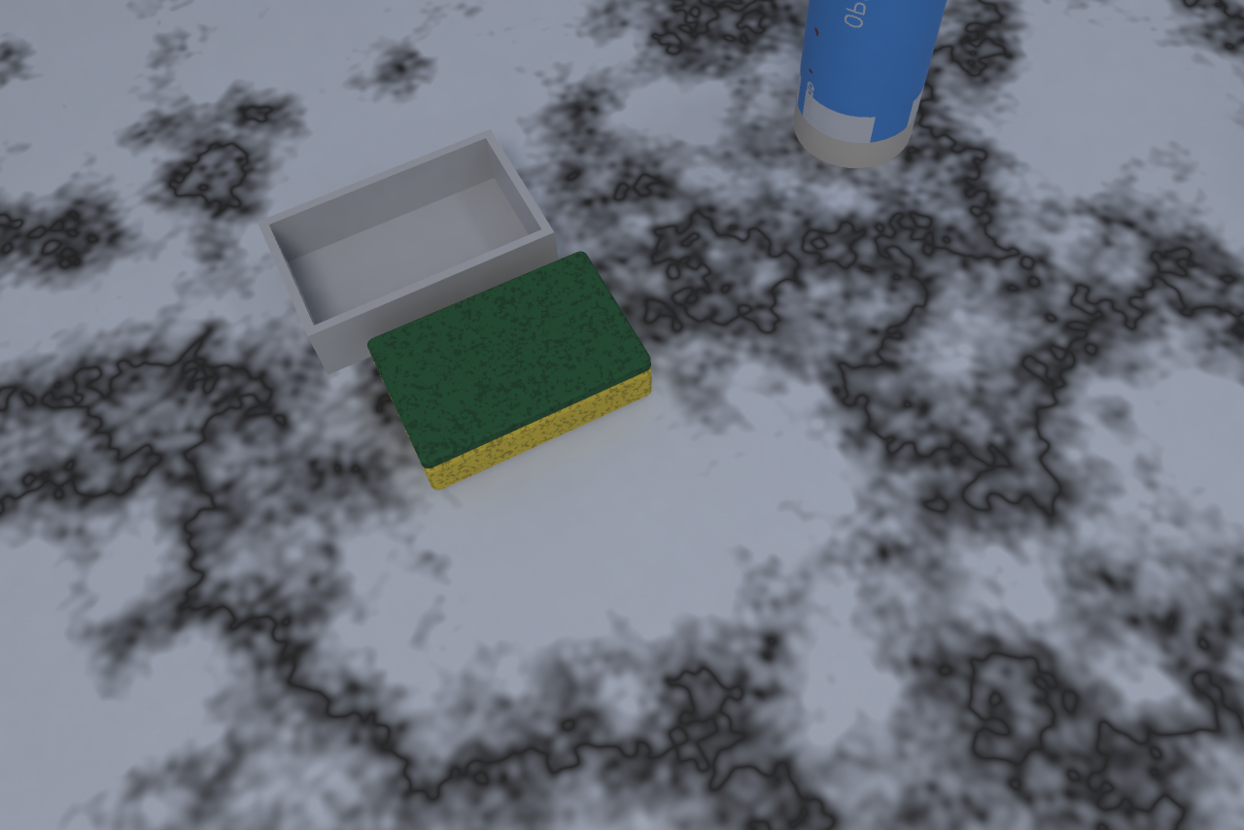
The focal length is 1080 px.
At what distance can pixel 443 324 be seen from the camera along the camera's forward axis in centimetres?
39.4

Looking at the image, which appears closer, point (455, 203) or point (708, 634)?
point (708, 634)

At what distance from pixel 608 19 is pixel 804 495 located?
0.258 meters

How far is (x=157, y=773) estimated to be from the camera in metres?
0.342

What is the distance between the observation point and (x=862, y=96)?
0.420m

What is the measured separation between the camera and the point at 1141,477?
378 millimetres

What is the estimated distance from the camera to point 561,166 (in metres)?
0.461

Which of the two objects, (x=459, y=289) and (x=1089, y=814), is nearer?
(x=1089, y=814)

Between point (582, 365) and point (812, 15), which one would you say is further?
point (812, 15)

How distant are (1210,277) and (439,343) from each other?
0.978 feet

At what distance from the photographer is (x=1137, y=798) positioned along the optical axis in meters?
0.326

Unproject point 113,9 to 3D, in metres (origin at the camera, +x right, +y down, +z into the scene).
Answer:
(-0.248, -0.198, 0.524)

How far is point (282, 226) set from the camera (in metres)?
0.422

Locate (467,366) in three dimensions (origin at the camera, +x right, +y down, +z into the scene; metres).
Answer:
(-0.055, -0.017, 0.384)

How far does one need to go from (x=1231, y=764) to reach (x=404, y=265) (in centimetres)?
33.8

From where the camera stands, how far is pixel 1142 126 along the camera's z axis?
18.07 inches

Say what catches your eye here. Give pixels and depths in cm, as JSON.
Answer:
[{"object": "tray", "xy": [406, 245], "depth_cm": 44.0}]

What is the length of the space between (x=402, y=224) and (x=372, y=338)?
74 mm
